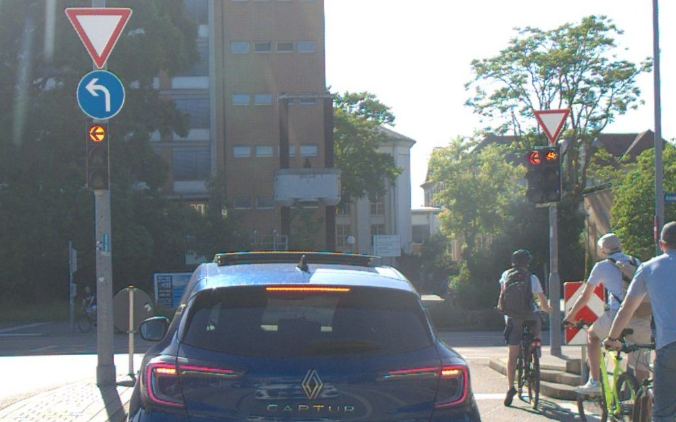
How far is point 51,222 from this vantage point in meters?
50.4

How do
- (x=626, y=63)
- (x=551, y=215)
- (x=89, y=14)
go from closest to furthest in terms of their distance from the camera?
(x=89, y=14) < (x=551, y=215) < (x=626, y=63)

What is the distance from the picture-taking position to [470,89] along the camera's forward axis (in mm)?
70569

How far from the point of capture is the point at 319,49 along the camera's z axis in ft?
264

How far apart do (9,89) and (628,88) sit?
1595 inches

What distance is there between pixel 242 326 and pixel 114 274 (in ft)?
179

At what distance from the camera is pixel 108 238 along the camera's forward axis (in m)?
55.6

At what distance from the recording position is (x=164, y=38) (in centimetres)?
5606

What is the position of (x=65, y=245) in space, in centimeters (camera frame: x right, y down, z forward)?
(-1300, 154, 5180)

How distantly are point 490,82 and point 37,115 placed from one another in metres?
31.5

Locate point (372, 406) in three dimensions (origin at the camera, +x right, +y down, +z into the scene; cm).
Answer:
(15, 83, 486)

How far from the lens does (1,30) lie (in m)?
50.7

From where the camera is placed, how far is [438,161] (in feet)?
263

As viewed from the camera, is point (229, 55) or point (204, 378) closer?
point (204, 378)

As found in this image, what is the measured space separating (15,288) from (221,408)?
197ft

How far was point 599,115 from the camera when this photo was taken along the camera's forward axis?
67.3 meters

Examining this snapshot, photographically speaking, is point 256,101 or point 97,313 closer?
point 97,313

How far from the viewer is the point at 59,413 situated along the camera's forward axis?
10.6m

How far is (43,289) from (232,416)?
175ft

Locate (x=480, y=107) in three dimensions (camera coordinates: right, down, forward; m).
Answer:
(9.27, -6.41, 72.13)

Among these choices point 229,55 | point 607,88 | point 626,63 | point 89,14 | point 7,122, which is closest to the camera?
point 89,14

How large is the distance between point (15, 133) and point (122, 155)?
19.6 feet

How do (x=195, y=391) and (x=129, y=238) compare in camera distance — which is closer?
(x=195, y=391)
